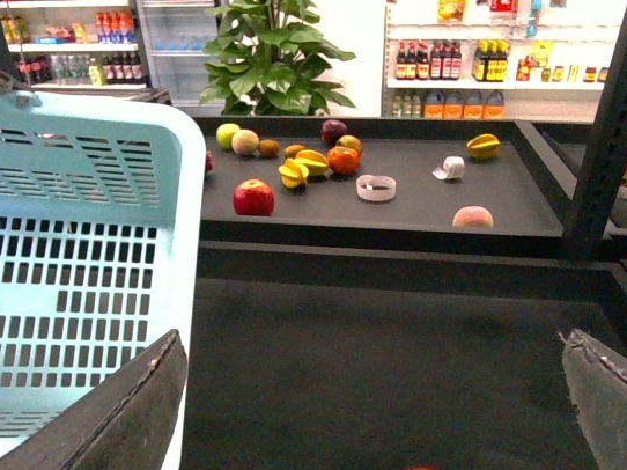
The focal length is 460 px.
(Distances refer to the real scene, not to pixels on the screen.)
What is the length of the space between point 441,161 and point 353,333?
760 millimetres

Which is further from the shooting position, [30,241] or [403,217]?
[403,217]

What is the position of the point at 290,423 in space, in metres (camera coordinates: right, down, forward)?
(-0.028, 0.237, 0.578)

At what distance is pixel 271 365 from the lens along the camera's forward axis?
2.168 ft

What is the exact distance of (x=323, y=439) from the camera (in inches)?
21.88

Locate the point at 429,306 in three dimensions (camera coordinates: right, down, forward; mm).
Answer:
(194, 119, 763)

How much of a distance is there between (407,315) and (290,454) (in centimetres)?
30.1

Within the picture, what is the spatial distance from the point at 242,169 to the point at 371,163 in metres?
0.369

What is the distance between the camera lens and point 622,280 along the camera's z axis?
2.311ft

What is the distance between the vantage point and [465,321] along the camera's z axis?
0.727 meters

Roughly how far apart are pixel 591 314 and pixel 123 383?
2.672 feet

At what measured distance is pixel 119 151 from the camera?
36.7 centimetres

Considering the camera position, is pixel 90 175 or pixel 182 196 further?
pixel 90 175

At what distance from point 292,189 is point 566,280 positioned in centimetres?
66.6

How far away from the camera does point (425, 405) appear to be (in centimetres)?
59.4

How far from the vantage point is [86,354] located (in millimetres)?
484

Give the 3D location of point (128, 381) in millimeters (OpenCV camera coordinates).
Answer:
(-32, 25, 80)

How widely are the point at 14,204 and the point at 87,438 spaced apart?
50.0cm

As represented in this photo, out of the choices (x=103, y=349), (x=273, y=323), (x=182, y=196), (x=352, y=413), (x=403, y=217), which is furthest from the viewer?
(x=403, y=217)

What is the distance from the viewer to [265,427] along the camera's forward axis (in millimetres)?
572

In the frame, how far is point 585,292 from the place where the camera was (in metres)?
0.745

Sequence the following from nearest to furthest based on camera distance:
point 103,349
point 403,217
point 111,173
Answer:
1. point 111,173
2. point 103,349
3. point 403,217

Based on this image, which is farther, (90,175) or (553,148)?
(553,148)
